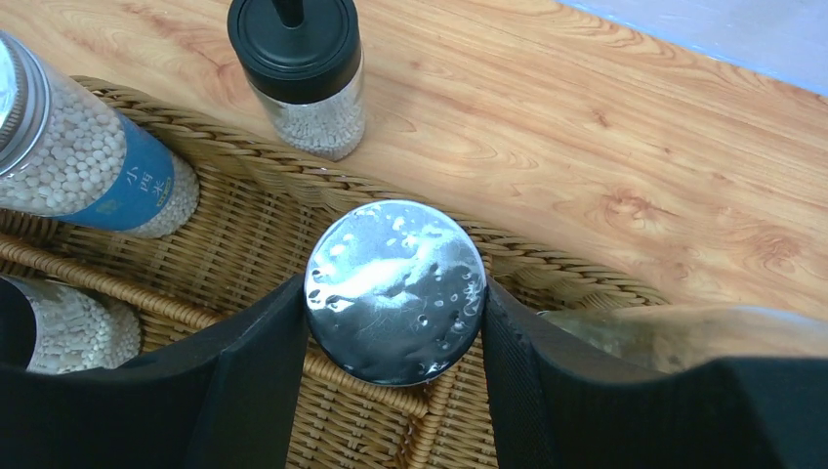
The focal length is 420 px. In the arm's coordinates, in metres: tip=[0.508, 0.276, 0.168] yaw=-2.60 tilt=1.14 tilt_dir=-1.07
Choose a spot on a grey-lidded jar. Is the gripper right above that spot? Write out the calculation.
Grey-lidded jar: pixel (294, 36)
Going straight down, the gripper lands at: (393, 286)
Error right in the image ~ -0.047 m
Error up in the image ~ 0.119 m
Image right, in the arm's axes = (cos(yaw), sin(yaw)) = (cos(-2.60), sin(-2.60)) = (-0.857, -0.516)
Image up, in the arm's axes = (-sin(yaw), cos(yaw)) = (0.516, -0.857)
Move = error right * image right + error up * image up = -0.047 * (-0.857, -0.516) + 0.119 * (0.516, -0.857) = (0.102, -0.078) m
New position = tip + move = (0.508, 0.276) + (0.102, -0.078) = (0.610, 0.198) m
Distance to move = sqrt(0.102**2 + (-0.078)**2) = 0.128 m
Lined up (within 0.02 m)? 0.128 >= 0.02, so no
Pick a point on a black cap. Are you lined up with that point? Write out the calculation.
Black cap: pixel (300, 61)
Going straight down, the gripper lands at: (393, 286)
Error right in the image ~ -0.044 m
Error up in the image ~ 0.108 m
Image right, in the arm's axes = (cos(yaw), sin(yaw)) = (cos(-2.60), sin(-2.60)) = (-0.857, -0.516)
Image up, in the arm's axes = (-sin(yaw), cos(yaw)) = (0.516, -0.857)
Move = error right * image right + error up * image up = -0.044 * (-0.857, -0.516) + 0.108 * (0.516, -0.857) = (0.093, -0.070) m
New position = tip + move = (0.508, 0.276) + (0.093, -0.070) = (0.601, 0.206) m
Distance to move = sqrt(0.093**2 + (-0.070)**2) = 0.116 m
Lined up (within 0.02 m)? 0.116 >= 0.02, so no
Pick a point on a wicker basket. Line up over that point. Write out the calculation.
Wicker basket: pixel (190, 276)
Going straight down, the gripper lands at: (393, 286)
Error right in the image ~ -0.126 m
Error up in the image ~ 0.023 m
Image right, in the arm's axes = (cos(yaw), sin(yaw)) = (cos(-2.60), sin(-2.60)) = (-0.857, -0.516)
Image up, in the arm's axes = (-sin(yaw), cos(yaw)) = (0.516, -0.857)
Move = error right * image right + error up * image up = -0.126 * (-0.857, -0.516) + 0.023 * (0.516, -0.857) = (0.120, 0.045) m
New position = tip + move = (0.508, 0.276) + (0.120, 0.045) = (0.628, 0.321) m
Distance to move = sqrt(0.120**2 + 0.045**2) = 0.128 m
Lined up before moving (within 0.02 m)? 0.128 >= 0.02, so no
